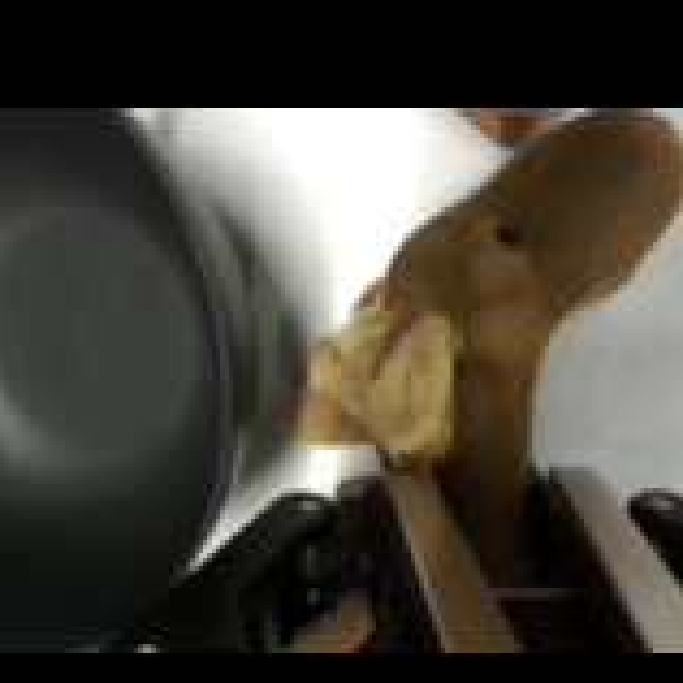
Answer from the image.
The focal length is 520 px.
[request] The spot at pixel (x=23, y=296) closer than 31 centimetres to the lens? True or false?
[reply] True.
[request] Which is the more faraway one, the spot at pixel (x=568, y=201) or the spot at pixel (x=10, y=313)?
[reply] The spot at pixel (x=10, y=313).
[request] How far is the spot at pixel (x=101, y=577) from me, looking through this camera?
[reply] 16 centimetres.
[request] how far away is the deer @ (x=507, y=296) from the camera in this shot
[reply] 11 centimetres.
